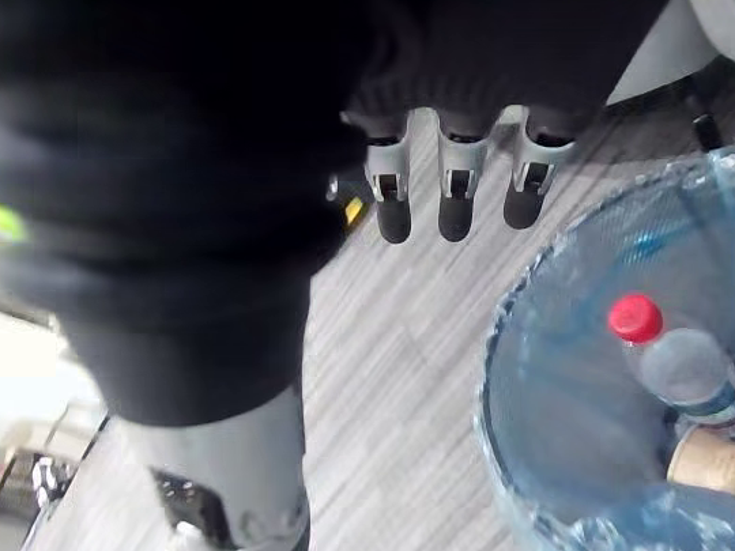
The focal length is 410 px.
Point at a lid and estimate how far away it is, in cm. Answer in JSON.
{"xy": [633, 317], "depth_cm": 24.5}
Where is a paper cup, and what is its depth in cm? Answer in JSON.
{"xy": [712, 461], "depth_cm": 29.7}
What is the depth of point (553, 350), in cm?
29.0
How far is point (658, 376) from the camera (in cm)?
26.8
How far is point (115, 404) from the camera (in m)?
0.059
